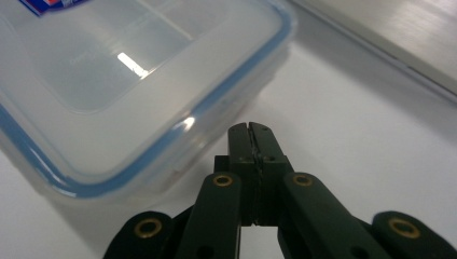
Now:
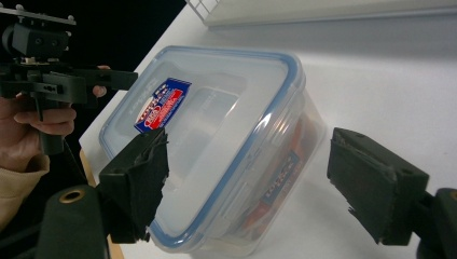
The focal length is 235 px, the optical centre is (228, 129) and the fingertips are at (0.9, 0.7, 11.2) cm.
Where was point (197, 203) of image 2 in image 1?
[131, 142]
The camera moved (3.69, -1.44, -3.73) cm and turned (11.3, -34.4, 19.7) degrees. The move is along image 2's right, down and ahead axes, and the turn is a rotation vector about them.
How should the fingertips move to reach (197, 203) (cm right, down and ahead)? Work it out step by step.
Match in image 1: (131, 142)
Lens distortion: small
Corrected for the turn = (131, 142) rotated by (-11.3, 34.4, -19.7) degrees = (293, 196)
Parallax in x = 293 - 197 = 96 px
Pixels from centre = 293 - 228 = 65 px
Depth = (focal length · move right - pixels from centre · move ahead) / parallax = (235 · 3.69 - 65 · (-3.73)) / 96 = (867.15 - (-242.45)) / 96 = 1109.6 / 96 = 11.6 cm
Right of the camera = (x - centre x) · depth / focal length = (197 - 228) · 11.6 / 235 = -1.5 cm
Down from the camera = (y - centre y) · depth / focal length = (203 - 129) · 11.6 / 235 = 3.7 cm
Offset = (right, down, depth) - fingertips = (-1.5, 3.7, 11.6) - (0.9, 0.7, 11.2) = (-2.4, 3.0, 0.4) cm
If I closed now, would that point be between the fingertips? no
